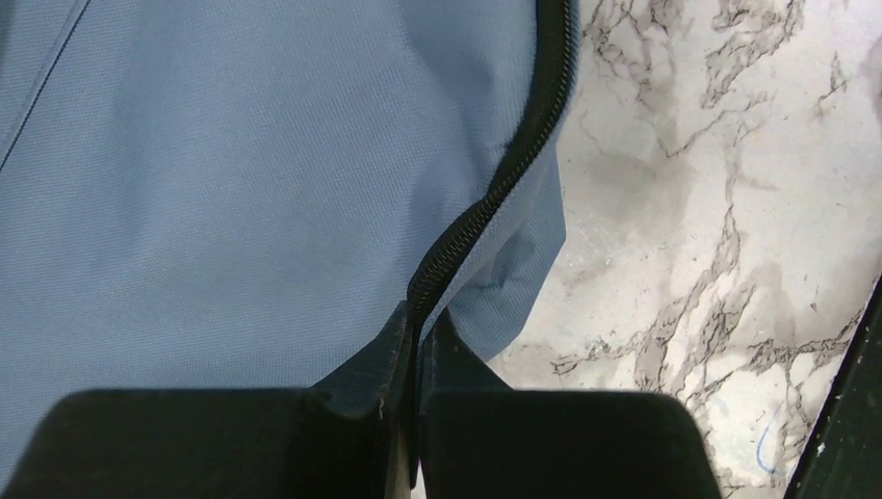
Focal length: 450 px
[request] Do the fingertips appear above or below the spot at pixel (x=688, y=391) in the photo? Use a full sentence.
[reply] In the photo, the fingertips are above the spot at pixel (x=688, y=391).
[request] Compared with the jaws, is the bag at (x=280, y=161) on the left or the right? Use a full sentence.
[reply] To reach the bag at (x=280, y=161), the hand has to go left.
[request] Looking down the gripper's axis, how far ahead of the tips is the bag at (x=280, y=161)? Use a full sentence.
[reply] The approach-axis offset between the TCP and the bag at (x=280, y=161) is 66 millimetres.
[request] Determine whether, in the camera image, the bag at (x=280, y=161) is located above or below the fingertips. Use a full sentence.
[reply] In the camera image, the bag at (x=280, y=161) is above the fingertips.
